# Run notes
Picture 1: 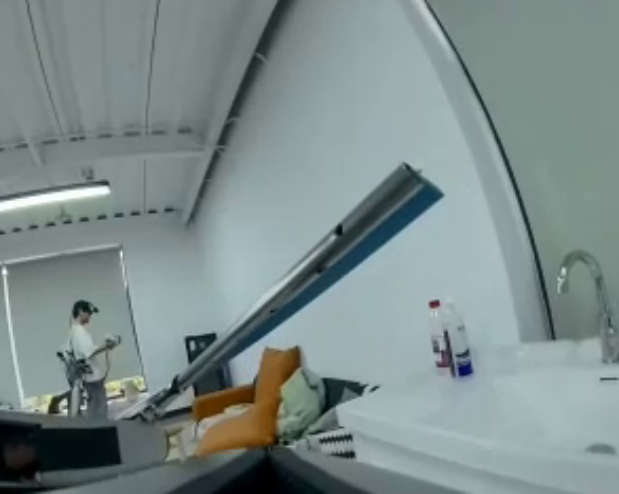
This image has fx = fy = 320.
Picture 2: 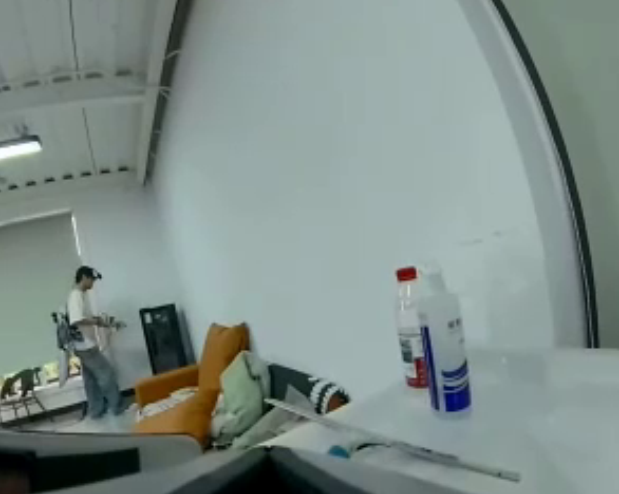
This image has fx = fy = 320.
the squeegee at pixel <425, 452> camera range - 0.3 m
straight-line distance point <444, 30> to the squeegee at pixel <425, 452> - 0.7 m
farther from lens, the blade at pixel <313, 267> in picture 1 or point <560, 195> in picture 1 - point <560, 195> in picture 1
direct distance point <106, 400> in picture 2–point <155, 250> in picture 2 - 1.9 m
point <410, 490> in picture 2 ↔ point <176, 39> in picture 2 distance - 2.6 m
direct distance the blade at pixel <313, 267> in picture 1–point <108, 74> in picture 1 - 2.6 m
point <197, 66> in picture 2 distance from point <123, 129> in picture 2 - 1.8 m
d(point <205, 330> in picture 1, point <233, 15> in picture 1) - 3.6 m
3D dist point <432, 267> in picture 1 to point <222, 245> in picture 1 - 2.6 m
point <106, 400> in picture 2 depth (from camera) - 2.7 m
